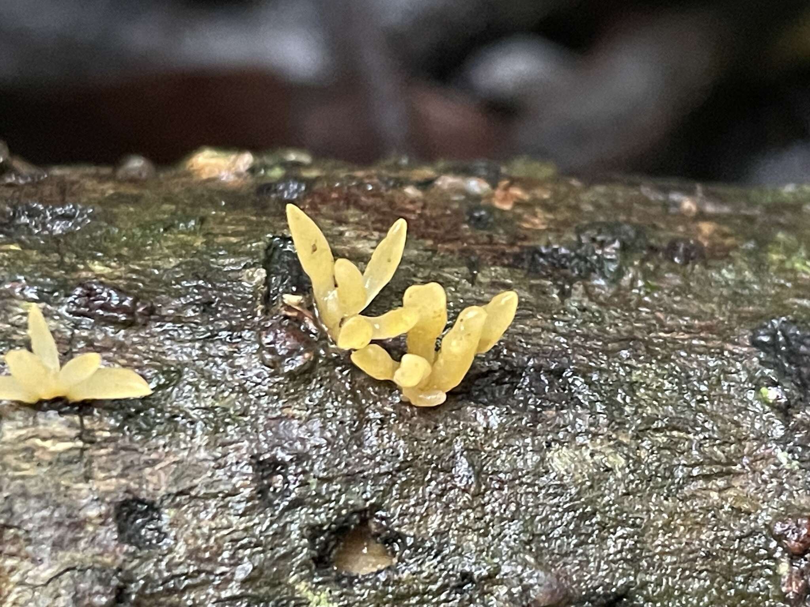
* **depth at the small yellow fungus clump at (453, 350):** 7.3 cm
